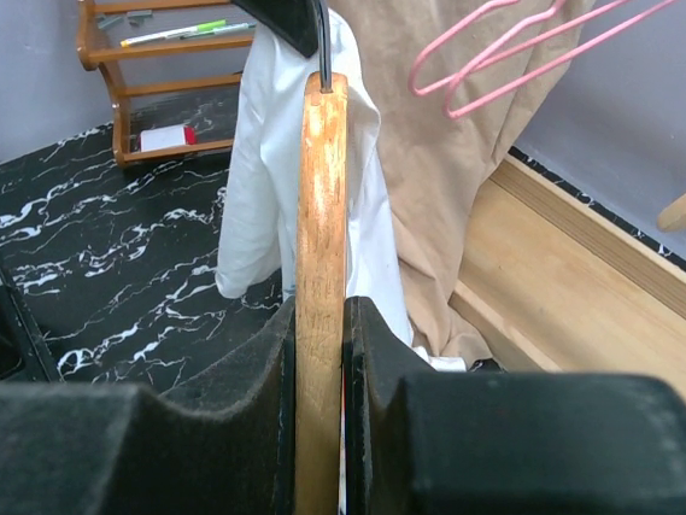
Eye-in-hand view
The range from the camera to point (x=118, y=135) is 69cm.
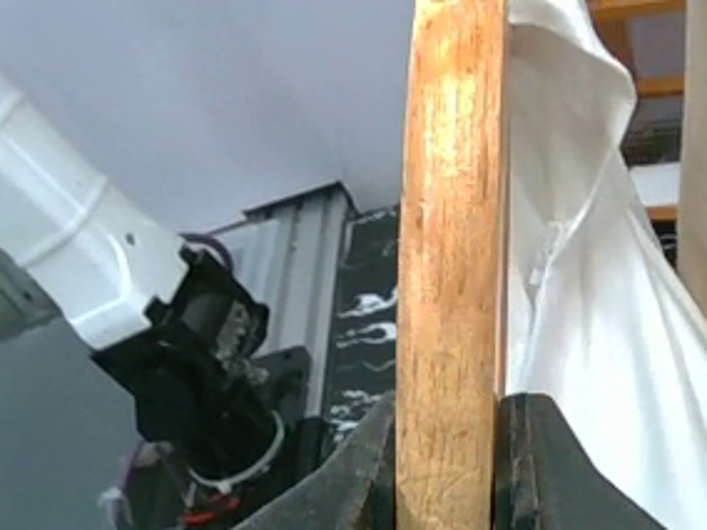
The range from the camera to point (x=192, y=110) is 86cm.
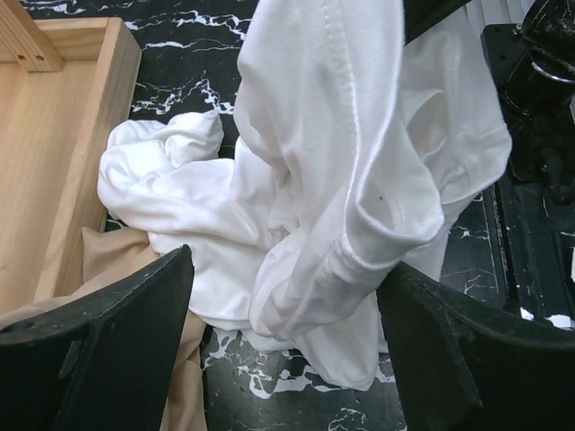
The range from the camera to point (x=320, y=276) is 12cm.
